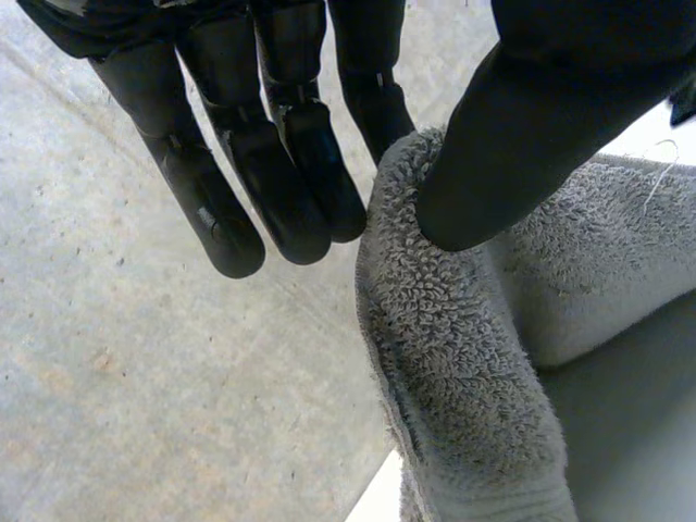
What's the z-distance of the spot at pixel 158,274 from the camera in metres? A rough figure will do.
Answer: roughly 0.63 m
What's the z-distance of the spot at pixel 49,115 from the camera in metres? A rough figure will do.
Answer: roughly 0.64 m
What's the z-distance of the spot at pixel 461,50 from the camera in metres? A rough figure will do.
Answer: roughly 0.85 m
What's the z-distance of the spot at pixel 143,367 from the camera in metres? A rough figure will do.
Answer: roughly 0.60 m
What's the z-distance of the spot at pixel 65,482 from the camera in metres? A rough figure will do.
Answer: roughly 0.55 m
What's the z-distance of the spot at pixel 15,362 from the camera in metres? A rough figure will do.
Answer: roughly 0.56 m
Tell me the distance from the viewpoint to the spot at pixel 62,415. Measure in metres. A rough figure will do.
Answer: roughly 0.56 m
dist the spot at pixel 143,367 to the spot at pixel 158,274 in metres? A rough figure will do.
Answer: roughly 0.13 m
